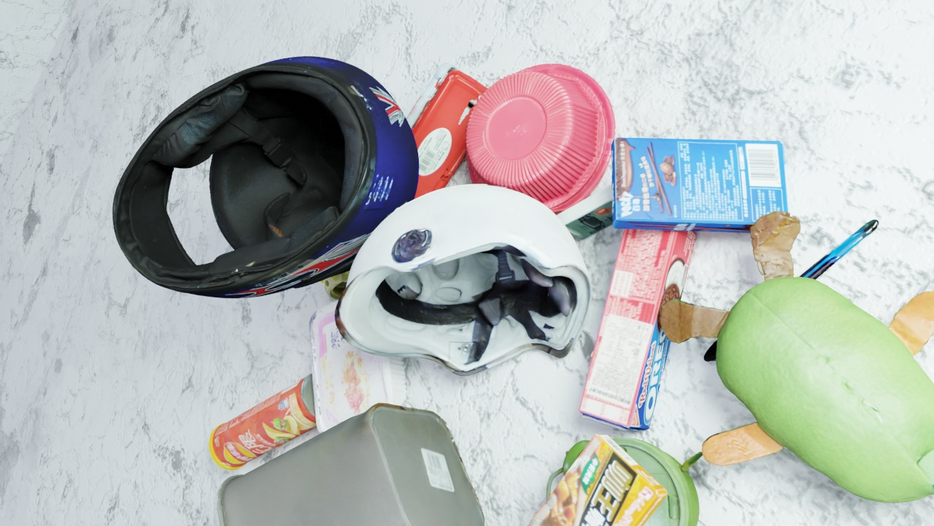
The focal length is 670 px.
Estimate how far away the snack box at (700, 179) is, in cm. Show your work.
Edges: (612, 182), (785, 187)
Physical size ≈ 16.1 cm
Apparent size = √((785 - 612)² + (187 - 182)²) = 173 px
Depth = focal length · physical size / apparent size = 670 · 16.1 / 173 = 62.4 cm
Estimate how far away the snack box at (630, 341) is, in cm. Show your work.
Edges: (661, 230), (613, 425)
Physical size ≈ 19.7 cm
Apparent size = √((661 - 613)² + (425 - 230)²) = 201 px
Depth = focal length · physical size / apparent size = 670 · 19.7 / 201 = 65.7 cm
